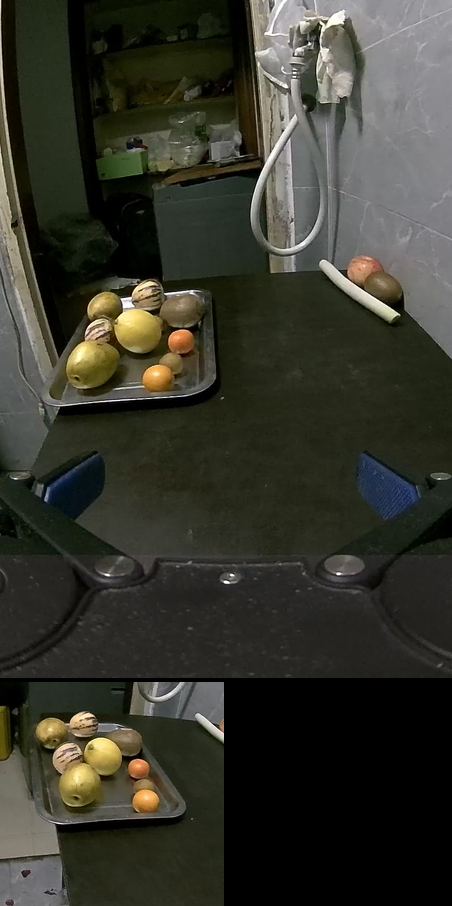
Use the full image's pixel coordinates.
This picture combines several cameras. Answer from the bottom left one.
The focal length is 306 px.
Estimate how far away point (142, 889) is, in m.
0.319
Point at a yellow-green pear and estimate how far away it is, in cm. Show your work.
Position in the image: (80, 784)
Edge pixels: (59, 792), (100, 778)
Apparent span = √((100 − 59)² + (792 − 778)²) = 43 px
Physical span ≈ 5.4 cm
Depth = focal length × physical span / apparent span = 306 × 5.4 / 43 = 38.4 cm
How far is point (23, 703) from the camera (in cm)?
136.6
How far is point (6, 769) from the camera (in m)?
1.781
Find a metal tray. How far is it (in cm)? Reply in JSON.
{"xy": [174, 810], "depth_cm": 40.0}
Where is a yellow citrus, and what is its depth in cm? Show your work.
Position in the image: (103, 756)
Edge pixels: (89, 742), (118, 769)
Apparent span = √((118 − 89)² + (769 − 742)²) = 40 px
Physical span ≈ 5.9 cm
Depth = focal length × physical span / apparent span = 306 × 5.9 / 40 = 45.1 cm
